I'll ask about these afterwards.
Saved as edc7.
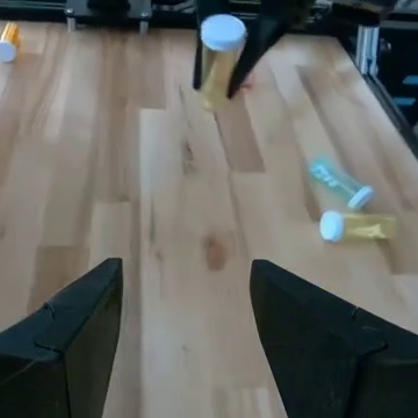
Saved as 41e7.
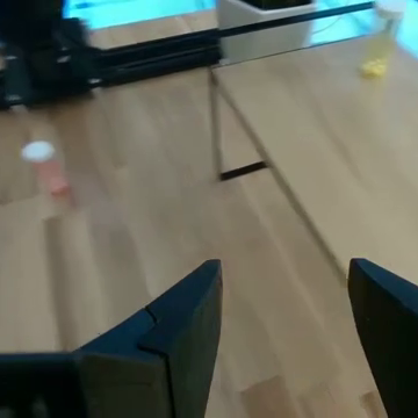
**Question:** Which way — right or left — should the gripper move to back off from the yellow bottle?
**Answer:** left

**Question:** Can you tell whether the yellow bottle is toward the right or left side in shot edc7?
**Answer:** right

